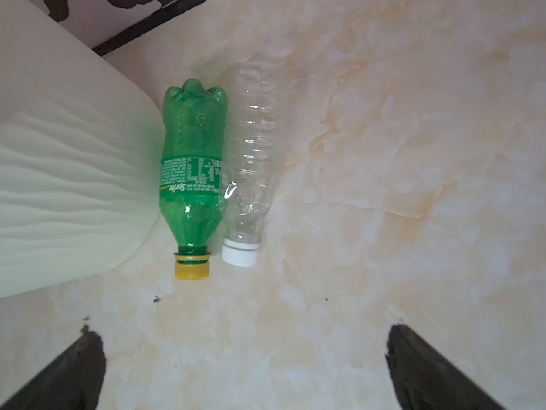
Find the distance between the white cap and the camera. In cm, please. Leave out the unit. 24
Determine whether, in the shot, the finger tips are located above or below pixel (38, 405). above
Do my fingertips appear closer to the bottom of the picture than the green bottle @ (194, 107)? yes
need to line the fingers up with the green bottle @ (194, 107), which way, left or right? left
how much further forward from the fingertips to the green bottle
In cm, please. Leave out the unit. 19
